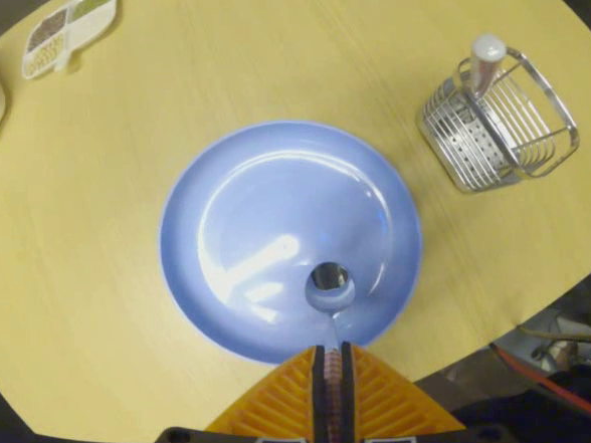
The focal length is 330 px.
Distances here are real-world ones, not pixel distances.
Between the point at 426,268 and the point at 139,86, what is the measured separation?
32.5 cm

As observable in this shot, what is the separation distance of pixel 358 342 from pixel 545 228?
21.4 centimetres

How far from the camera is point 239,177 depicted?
25.5 cm

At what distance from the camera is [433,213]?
253 mm

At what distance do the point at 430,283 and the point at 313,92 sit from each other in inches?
8.30

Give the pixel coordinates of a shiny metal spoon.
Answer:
(329, 287)

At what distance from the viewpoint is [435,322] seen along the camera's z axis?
24.4cm

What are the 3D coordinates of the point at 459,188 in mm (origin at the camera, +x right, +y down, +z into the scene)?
(135, -32, 247)

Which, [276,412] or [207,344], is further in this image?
[207,344]

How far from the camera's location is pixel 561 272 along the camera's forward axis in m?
0.242

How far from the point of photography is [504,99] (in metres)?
0.263

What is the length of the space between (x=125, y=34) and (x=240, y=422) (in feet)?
1.341

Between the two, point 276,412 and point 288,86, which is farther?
point 288,86

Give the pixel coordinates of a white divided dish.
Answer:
(70, 31)

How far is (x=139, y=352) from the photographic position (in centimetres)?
25.5

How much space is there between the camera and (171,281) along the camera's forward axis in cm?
23.1

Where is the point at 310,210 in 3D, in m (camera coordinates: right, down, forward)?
(0.011, -0.010, 0.252)

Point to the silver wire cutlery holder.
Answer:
(493, 135)

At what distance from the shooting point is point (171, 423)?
24.8 cm

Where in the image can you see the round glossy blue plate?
(251, 218)

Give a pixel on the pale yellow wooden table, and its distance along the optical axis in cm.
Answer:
[89, 248], 26.1 cm

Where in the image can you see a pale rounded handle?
[486, 61]
